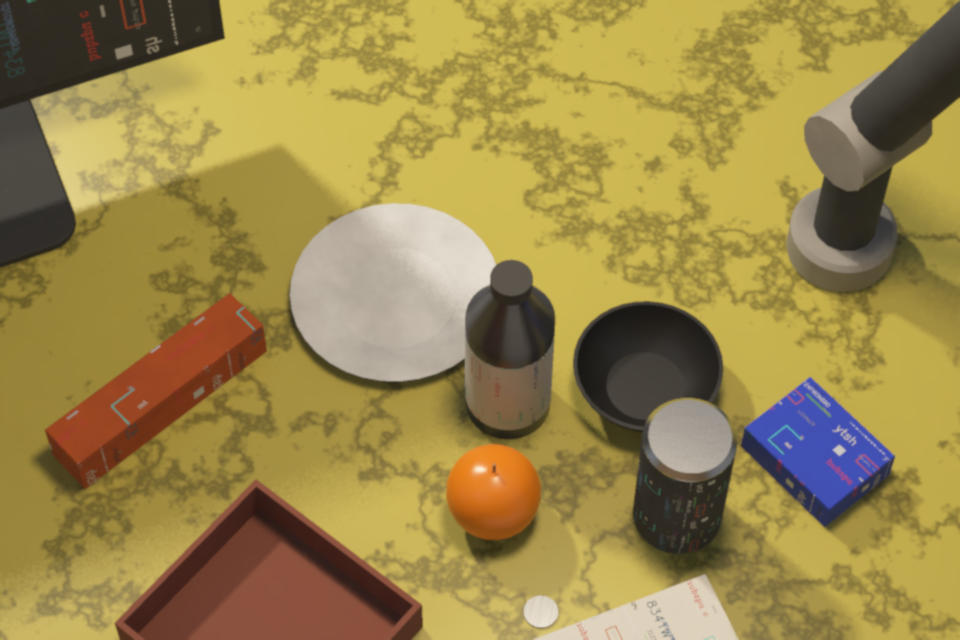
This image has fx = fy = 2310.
Question: i need the depth for the can @ (x=683, y=475)
Answer: ~1.59 m.

Question: The coin @ (x=540, y=612) from the can @ (x=683, y=475), distance?
Answer: ~0.16 m.

Question: What's the range from the camera to point (x=349, y=619)?
Answer: ~1.66 m.

Question: 3.2 m — is the coin @ (x=540, y=612) closer than that to the camera?
Answer: Yes.

Question: Tell me the distance between the camera and the box @ (x=156, y=390).
Answer: ~1.71 m.

